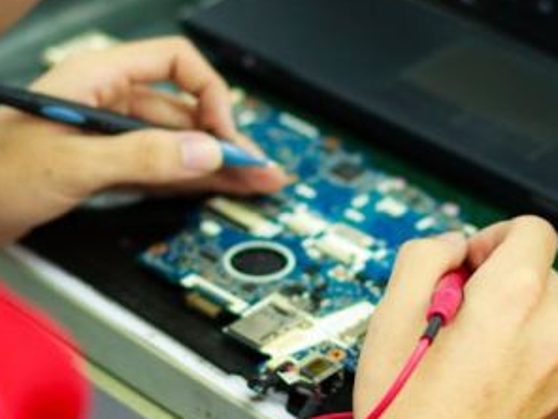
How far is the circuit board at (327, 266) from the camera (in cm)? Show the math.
Opposite edges: (237, 92), (470, 231)
Real span: about 15.0 cm
Span in the image = sqrt((470 - 237)^2 + (231 - 92)^2) = 271 px
Focal length: about 1780 px
Depth = focal length * real span / span in the image = 1780 * 15.0 / 271 = 98.5 cm
